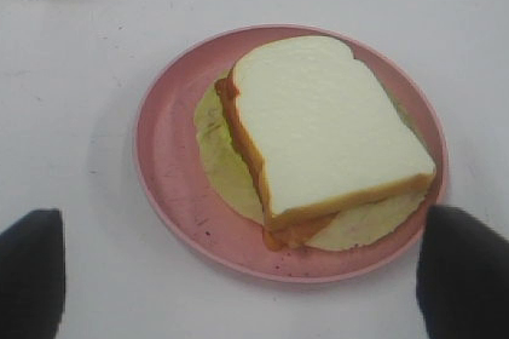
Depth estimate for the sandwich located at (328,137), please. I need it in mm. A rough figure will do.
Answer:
The sandwich located at (328,137) sits about 375 mm away.
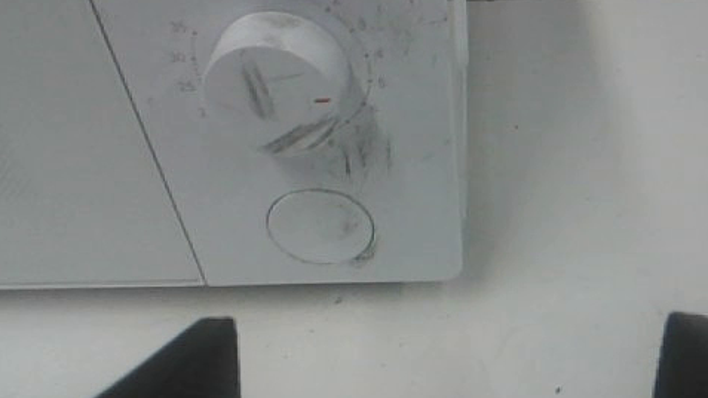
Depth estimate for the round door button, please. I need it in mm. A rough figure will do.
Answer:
The round door button sits about 244 mm away.
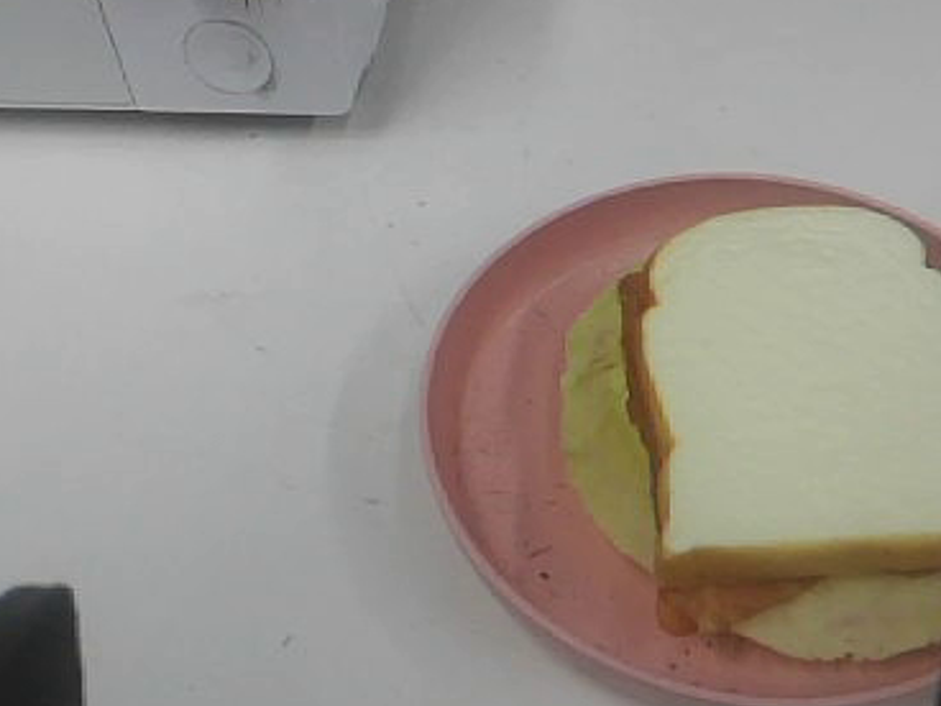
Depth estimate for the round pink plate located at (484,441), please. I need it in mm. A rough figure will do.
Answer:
The round pink plate located at (484,441) sits about 434 mm away.
